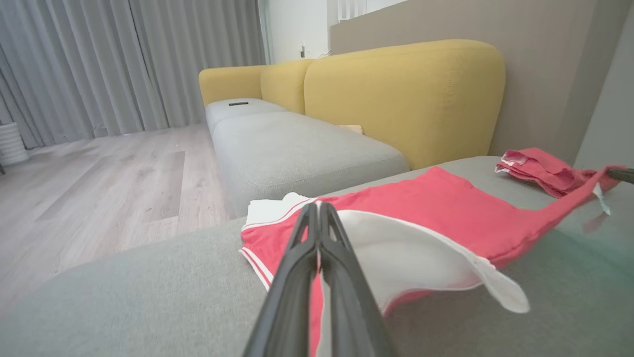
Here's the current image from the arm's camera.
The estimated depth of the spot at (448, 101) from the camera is 724 mm.
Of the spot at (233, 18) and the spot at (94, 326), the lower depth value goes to the spot at (94, 326).
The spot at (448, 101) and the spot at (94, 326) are 897 mm apart.
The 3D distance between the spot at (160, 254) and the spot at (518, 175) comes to 656 mm.
